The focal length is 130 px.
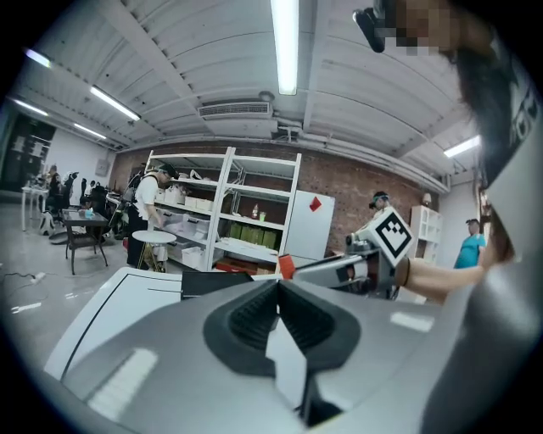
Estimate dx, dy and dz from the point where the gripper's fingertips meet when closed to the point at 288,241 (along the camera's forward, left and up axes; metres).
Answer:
(1.501, -0.181, -0.266)

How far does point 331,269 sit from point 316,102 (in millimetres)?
2269

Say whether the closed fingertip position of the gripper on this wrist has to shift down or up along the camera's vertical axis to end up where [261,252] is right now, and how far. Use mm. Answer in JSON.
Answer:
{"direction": "down", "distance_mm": 425}

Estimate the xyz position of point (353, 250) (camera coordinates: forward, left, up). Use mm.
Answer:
(199, -138, -60)

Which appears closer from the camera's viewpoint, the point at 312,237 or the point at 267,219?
the point at 312,237

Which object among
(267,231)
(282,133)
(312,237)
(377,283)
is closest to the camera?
(377,283)

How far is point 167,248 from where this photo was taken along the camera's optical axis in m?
1.66

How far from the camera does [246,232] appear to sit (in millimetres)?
1864

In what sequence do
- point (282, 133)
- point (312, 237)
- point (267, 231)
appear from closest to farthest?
point (312, 237), point (267, 231), point (282, 133)

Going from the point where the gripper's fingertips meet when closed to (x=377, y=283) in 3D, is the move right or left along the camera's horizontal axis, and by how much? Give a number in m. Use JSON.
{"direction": "right", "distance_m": 0.133}

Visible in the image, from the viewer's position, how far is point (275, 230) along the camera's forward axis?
1901 millimetres

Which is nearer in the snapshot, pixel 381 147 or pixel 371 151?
pixel 371 151

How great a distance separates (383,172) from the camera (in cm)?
208.7

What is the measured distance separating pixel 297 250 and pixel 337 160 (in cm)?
186.1

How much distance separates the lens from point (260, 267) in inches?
71.97

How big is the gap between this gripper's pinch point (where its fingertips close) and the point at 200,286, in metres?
0.35

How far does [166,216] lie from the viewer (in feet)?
5.64

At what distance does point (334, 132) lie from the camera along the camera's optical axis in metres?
2.03

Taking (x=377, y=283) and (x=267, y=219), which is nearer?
(x=377, y=283)

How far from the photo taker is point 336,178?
218.9 cm

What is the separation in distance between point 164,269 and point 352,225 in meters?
3.15

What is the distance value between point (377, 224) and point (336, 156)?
8.466ft

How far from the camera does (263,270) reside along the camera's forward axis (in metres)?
1.76

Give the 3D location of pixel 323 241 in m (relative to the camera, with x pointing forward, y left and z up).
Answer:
(1.569, -0.636, -0.321)

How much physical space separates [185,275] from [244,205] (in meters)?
1.97

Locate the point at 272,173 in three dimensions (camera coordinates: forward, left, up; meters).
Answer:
(2.140, 0.023, 0.740)

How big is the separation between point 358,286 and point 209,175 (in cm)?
287.7
